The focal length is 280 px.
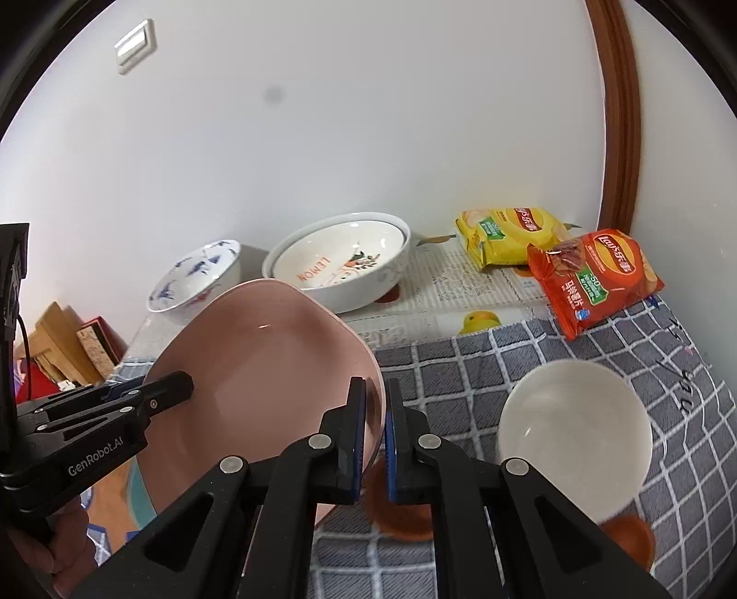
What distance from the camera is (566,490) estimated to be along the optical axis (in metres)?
0.143

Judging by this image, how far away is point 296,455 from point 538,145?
528 millimetres

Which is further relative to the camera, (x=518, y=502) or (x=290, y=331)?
(x=290, y=331)

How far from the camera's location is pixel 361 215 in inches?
16.59

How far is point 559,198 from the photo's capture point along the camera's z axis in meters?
0.415

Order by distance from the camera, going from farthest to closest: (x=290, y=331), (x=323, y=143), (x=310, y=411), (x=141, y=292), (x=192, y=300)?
(x=141, y=292) > (x=323, y=143) > (x=192, y=300) > (x=290, y=331) > (x=310, y=411)

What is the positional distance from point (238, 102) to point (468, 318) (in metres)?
0.448

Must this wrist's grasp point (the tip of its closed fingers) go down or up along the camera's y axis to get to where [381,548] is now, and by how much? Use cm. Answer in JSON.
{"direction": "down", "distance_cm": 12.1}

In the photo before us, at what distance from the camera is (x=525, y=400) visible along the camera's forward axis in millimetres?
171

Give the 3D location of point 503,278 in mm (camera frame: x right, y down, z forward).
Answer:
(172, -48, 348)

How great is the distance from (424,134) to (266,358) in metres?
0.385

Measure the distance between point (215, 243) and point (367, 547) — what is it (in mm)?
491

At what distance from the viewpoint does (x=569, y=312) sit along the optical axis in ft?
0.784

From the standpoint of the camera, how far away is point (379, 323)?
31.8 centimetres

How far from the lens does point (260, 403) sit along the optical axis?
0.467 ft

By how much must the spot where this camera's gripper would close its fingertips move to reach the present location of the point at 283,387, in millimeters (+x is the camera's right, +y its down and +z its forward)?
(-50, 3, 14)

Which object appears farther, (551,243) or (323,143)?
(323,143)

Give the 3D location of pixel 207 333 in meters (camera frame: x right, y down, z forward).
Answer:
(-0.103, 0.012, 0.154)

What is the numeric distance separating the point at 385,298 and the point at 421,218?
0.560 ft

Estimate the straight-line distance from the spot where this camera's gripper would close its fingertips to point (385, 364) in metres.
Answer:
0.149

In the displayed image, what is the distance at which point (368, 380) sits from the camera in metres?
0.114

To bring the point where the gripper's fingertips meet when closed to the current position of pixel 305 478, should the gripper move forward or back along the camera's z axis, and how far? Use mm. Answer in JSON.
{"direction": "back", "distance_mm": 69}

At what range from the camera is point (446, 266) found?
0.391 m

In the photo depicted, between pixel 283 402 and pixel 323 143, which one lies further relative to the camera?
pixel 323 143

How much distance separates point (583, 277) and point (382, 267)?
0.730 feet

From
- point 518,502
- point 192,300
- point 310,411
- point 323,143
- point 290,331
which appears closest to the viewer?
point 518,502

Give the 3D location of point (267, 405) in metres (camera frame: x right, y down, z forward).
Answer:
(-0.057, 0.049, 0.141)
